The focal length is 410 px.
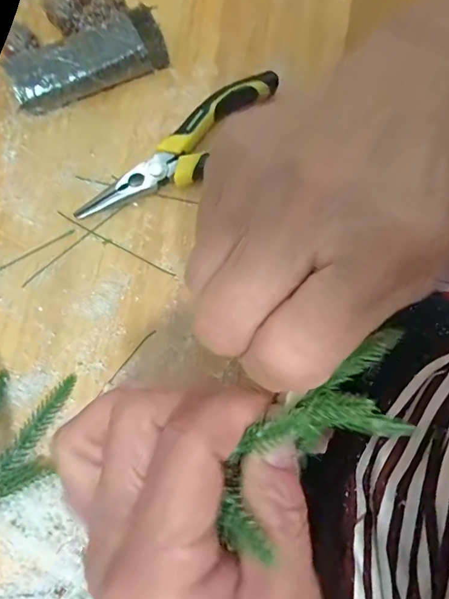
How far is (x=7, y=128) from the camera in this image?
288 millimetres

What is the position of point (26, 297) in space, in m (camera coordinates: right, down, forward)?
(-0.126, -0.001, 0.260)

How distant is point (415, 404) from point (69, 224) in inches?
11.49

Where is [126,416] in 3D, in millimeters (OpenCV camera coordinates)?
(-32, 38, 132)

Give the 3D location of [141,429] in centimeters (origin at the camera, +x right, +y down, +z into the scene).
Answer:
(-2.6, 4.1, 12.8)

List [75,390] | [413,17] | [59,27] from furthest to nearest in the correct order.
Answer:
[413,17], [59,27], [75,390]

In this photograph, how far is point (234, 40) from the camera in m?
0.301

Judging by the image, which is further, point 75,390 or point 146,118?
point 146,118

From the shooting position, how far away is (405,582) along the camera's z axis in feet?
0.847

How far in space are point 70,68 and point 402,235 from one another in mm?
266

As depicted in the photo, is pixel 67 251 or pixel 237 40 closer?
pixel 67 251

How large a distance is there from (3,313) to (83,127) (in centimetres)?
13.7

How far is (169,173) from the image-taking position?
266mm

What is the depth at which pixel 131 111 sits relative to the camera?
0.289 metres

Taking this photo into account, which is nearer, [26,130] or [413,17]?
[26,130]

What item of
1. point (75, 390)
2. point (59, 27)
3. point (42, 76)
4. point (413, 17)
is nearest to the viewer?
point (75, 390)

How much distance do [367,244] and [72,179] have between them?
236 millimetres

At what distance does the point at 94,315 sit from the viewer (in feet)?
0.843

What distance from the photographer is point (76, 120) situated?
286 mm

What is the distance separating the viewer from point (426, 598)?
0.245 m

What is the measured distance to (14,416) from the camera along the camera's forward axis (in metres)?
0.243

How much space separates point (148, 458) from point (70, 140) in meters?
0.241

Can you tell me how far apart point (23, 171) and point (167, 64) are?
12.5 centimetres
